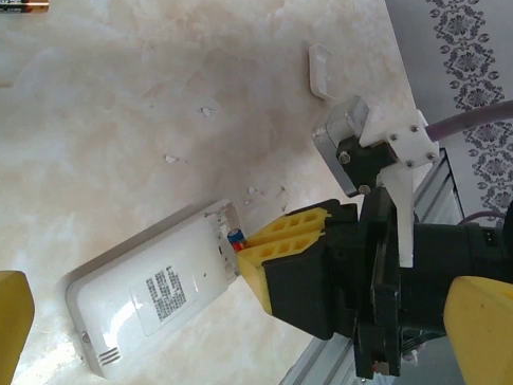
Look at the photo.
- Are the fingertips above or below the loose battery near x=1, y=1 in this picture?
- below
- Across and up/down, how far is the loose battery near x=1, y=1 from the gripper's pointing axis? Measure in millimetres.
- 117mm left, 46mm up
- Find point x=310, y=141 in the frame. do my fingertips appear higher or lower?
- lower
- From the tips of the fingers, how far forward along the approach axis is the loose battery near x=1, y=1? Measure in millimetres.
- 142mm
